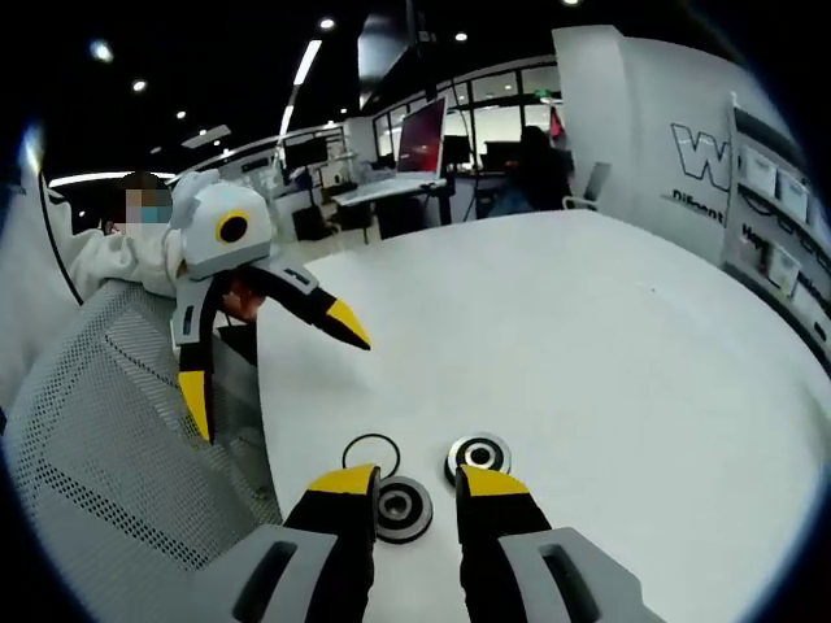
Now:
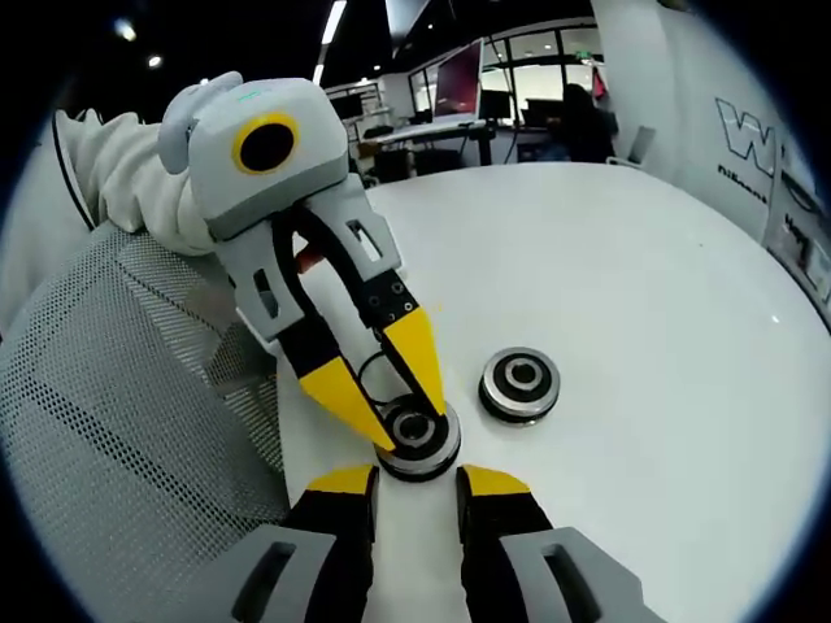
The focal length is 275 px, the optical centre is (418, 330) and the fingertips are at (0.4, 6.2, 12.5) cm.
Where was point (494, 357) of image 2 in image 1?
[456, 443]
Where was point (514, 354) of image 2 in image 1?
[473, 440]
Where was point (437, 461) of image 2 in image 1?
[415, 530]
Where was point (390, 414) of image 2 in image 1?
[376, 494]
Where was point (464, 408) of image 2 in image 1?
[433, 484]
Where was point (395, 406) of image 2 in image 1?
[380, 487]
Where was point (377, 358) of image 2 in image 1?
[360, 440]
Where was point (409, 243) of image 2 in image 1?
[373, 322]
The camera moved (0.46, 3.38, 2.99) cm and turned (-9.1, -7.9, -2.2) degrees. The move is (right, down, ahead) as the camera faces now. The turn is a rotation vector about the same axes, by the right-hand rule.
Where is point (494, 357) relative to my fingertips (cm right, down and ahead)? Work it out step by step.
Same point in image 1: (456, 443)
Lens distortion: too large to triangulate
Estimated depth ≈ 14.7 cm
Right of the camera = (x − centre x) × depth ÷ focal length = (494 − 418) × 14.7 ÷ 275 = 4.1 cm
Down from the camera = (y − centre y) × depth ÷ focal length = (357 − 330) × 14.7 ÷ 275 = 1.4 cm
From the fingertips = (right, down, depth) − fingertips = (4.1, 1.4, 14.7) − (0.4, 6.2, 12.5) = (3.7, -4.8, 2.2) cm
Between the fingers? no
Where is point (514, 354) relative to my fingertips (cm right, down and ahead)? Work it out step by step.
Same point in image 1: (473, 440)
Lens distortion: too large to triangulate
Estimated depth ≈ 14.7 cm
Right of the camera ≈ 5.4 cm
Down from the camera ≈ 1.3 cm
From the fingertips = (right, down, depth) − fingertips = (5.4, 1.3, 14.7) − (0.4, 6.2, 12.5) = (5.0, -4.9, 2.2) cm
Between the fingers? no
